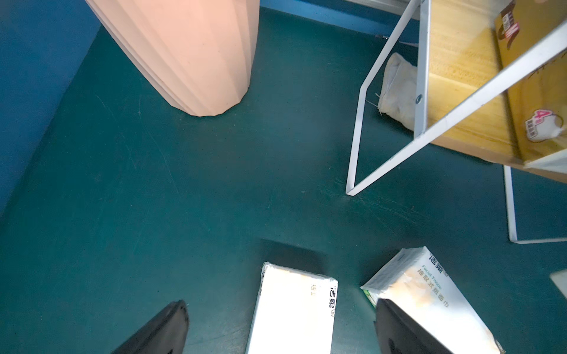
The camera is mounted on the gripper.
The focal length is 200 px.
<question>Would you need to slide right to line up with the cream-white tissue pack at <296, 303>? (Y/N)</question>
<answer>Y</answer>
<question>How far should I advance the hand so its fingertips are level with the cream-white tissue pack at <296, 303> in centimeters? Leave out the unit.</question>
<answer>7.8</answer>
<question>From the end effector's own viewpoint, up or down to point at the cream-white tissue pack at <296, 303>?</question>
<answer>down</answer>
